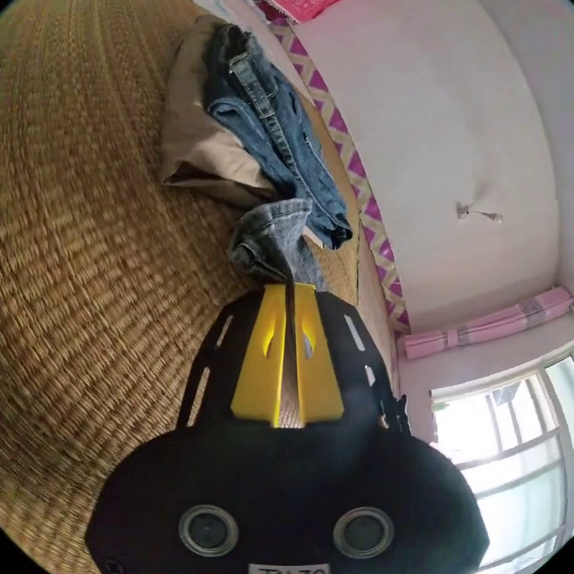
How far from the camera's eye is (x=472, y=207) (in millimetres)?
2023

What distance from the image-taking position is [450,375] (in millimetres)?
2296

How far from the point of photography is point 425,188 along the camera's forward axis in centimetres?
215.5

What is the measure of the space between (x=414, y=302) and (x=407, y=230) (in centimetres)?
110.7

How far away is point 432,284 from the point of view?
8.888ft

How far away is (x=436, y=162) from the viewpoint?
1949 mm

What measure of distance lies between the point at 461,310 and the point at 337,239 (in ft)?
11.111

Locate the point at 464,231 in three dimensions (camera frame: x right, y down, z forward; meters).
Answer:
(2.300, -0.714, 2.209)

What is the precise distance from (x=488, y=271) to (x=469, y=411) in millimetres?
1933

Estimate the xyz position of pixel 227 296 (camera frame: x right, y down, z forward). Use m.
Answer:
(-0.084, 0.014, 0.302)

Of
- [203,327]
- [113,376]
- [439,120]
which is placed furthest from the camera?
[439,120]

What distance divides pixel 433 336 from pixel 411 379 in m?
0.716

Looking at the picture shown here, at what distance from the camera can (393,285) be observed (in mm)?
2903

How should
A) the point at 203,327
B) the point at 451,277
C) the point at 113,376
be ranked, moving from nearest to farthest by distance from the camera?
the point at 113,376
the point at 203,327
the point at 451,277

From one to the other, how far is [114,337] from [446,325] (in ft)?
12.792

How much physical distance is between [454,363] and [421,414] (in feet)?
2.871

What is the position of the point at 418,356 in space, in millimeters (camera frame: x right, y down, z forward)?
(1923, 1035, 2785)

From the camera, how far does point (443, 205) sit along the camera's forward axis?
217.0 cm

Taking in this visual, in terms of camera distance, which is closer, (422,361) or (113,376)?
(113,376)

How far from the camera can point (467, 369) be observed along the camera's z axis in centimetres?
219.9

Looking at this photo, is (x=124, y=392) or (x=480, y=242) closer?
(x=124, y=392)

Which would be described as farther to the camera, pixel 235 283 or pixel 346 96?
pixel 346 96

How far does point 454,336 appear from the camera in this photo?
250.3 centimetres
